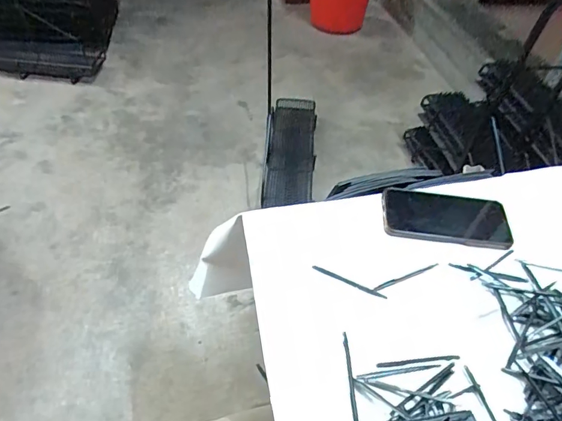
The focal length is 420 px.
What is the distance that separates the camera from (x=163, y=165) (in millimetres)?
1520

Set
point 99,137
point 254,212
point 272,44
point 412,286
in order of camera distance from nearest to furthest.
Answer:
point 412,286 < point 254,212 < point 99,137 < point 272,44

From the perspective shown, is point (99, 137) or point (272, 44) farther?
point (272, 44)

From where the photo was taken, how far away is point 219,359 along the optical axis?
3.426 ft

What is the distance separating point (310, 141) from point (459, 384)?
1261mm

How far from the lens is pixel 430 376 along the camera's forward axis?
1.407 feet

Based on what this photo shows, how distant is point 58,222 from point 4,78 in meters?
0.795

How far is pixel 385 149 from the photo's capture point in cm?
170.6

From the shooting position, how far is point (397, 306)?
475 millimetres

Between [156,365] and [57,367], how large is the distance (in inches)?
8.94

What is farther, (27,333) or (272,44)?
(272,44)

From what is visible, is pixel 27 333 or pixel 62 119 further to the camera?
pixel 62 119

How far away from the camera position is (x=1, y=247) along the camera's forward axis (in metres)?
1.187

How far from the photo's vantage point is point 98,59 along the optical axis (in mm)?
1724

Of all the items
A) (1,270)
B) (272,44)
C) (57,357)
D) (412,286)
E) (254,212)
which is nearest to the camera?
(412,286)

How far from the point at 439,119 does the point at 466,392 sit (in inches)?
51.41

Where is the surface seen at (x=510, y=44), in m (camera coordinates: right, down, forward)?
(1.150, -0.834, 2.124)

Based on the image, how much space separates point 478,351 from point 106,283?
0.975 meters

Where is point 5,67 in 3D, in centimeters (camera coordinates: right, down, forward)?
(-109.3, -56.7, 168.1)

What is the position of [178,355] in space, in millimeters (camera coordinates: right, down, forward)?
(-256, 360, 1054)

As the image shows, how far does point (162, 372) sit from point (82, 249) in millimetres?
444

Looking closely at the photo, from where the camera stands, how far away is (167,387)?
994 mm

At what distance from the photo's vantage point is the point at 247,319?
1111mm
